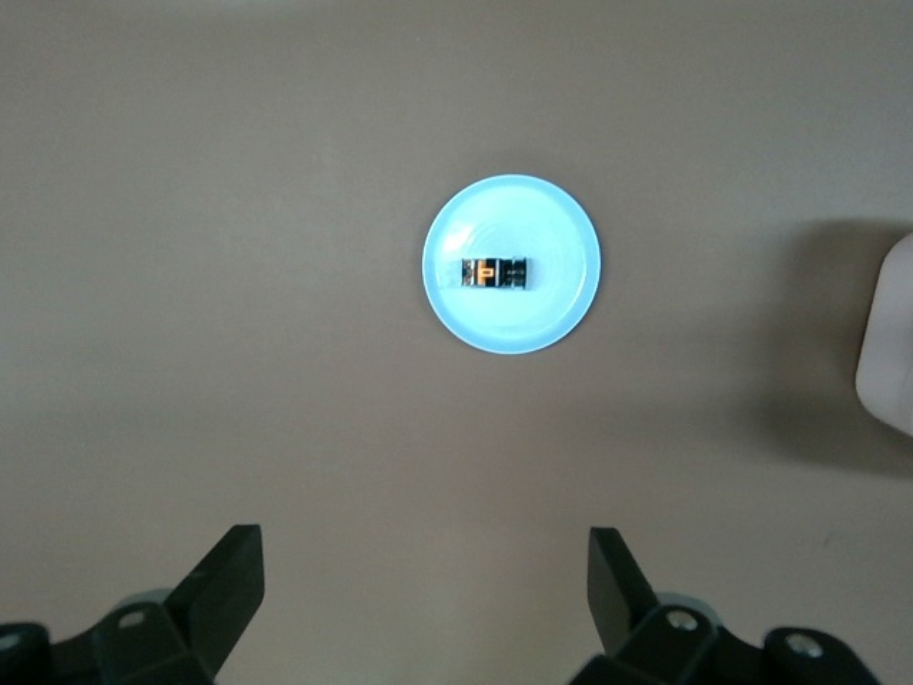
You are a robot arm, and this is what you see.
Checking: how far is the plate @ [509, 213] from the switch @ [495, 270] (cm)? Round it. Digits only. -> 7
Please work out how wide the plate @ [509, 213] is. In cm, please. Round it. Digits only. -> 19
